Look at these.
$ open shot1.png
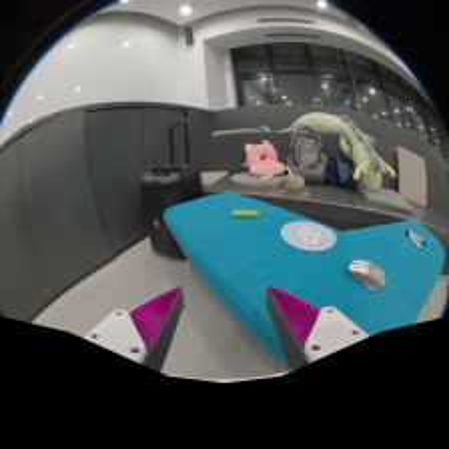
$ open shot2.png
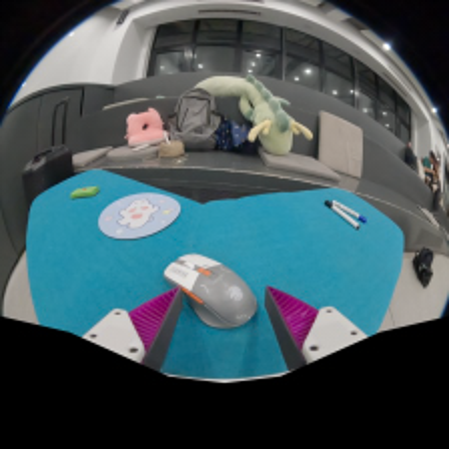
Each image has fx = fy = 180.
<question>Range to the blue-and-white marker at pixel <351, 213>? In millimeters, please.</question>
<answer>461 millimeters</answer>
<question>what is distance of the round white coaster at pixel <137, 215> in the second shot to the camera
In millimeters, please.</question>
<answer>353 millimeters</answer>
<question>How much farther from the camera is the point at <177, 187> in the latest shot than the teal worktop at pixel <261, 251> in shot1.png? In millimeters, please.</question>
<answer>265 millimeters</answer>
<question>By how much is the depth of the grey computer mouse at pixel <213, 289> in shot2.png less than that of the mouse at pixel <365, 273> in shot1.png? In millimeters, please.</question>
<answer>120 millimeters</answer>
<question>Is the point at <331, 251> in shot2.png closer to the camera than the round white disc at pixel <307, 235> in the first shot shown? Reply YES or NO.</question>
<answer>YES</answer>
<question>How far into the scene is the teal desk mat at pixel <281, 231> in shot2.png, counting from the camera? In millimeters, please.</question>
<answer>355 millimeters</answer>
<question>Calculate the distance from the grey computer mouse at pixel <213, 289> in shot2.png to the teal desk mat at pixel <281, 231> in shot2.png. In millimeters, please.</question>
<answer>226 millimeters</answer>
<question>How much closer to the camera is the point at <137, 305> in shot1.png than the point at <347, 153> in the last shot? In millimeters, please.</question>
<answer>264 millimeters</answer>
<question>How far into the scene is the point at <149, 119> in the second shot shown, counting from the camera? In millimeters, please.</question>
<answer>1001 millimeters</answer>
